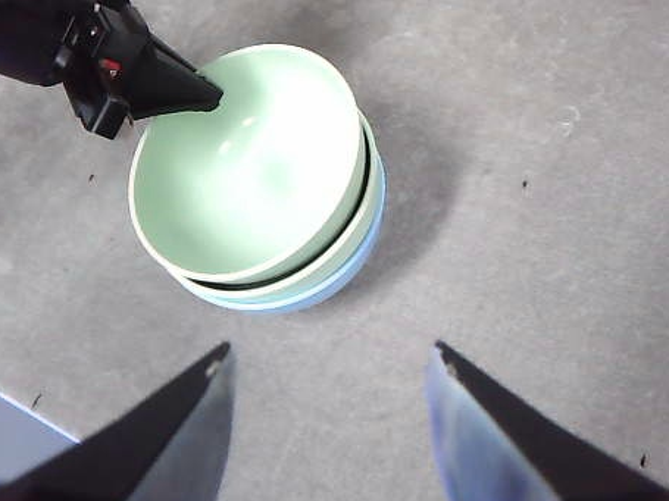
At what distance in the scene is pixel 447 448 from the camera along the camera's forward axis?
0.116m

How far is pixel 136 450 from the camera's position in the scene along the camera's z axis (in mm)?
88

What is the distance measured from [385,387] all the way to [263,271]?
11.0cm

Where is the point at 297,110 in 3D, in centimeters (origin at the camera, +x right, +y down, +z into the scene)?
(-2.1, -8.1, 38.2)

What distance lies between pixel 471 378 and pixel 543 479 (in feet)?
0.102

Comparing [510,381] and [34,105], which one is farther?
[34,105]

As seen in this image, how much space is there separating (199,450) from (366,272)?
302 millimetres

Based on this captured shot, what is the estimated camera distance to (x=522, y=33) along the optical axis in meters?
0.443

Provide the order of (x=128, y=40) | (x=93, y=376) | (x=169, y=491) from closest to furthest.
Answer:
(x=169, y=491) < (x=128, y=40) < (x=93, y=376)

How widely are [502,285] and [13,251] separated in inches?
13.05

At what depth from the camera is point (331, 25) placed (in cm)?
48.2

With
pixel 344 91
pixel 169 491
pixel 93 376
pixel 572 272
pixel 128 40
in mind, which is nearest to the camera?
pixel 169 491

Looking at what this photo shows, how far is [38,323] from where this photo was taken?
0.439 m

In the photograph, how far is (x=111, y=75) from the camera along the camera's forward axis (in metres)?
0.322

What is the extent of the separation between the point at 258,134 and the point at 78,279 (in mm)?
160

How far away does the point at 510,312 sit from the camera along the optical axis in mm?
375

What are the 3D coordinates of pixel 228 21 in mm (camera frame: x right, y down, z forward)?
(-81, -176, 505)

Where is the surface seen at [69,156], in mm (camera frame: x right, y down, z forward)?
(-195, -69, 487)

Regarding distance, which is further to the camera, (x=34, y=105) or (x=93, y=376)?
(x=34, y=105)

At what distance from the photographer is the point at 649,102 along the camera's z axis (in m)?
0.404

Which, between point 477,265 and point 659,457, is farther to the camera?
point 477,265

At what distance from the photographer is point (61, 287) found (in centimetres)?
44.6

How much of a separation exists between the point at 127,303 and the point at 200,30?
0.723 ft
